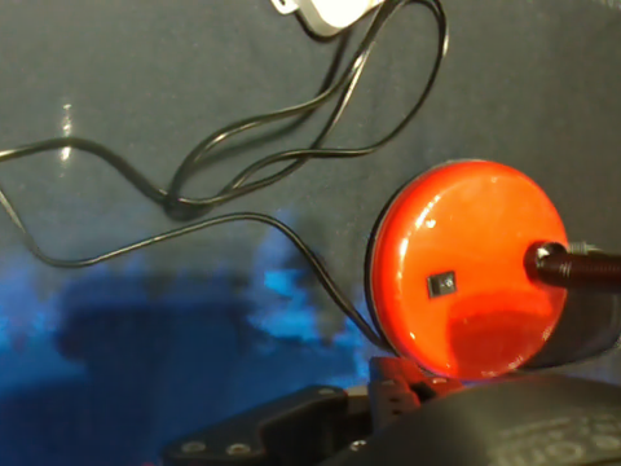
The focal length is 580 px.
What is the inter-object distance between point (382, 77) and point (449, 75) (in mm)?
48

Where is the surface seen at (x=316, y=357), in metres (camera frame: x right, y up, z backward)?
(0.003, -0.076, -0.353)

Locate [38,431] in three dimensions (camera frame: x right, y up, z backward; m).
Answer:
(-0.139, -0.101, -0.295)

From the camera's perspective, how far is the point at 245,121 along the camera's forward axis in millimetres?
330

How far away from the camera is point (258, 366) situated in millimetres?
339

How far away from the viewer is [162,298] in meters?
0.316

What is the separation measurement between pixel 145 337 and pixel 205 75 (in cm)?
14.6

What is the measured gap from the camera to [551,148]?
41.2 cm

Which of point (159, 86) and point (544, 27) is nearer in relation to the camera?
point (159, 86)

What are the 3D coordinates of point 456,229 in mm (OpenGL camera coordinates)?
(87, 2, -354)

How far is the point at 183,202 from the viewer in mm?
289

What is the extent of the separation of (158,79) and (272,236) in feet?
0.347

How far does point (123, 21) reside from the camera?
0.988ft

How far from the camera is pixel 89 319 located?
0.992 ft

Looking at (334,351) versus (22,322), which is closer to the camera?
(22,322)

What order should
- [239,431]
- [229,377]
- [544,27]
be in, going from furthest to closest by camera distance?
1. [544,27]
2. [229,377]
3. [239,431]

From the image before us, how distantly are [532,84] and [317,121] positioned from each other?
16.1 cm

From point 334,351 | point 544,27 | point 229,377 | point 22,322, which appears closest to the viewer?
point 22,322

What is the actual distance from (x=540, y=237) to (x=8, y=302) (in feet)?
1.021

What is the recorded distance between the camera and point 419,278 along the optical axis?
346 millimetres

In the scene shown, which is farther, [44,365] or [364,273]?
[364,273]

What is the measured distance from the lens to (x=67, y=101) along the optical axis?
29.3 centimetres

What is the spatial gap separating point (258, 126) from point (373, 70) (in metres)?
0.082
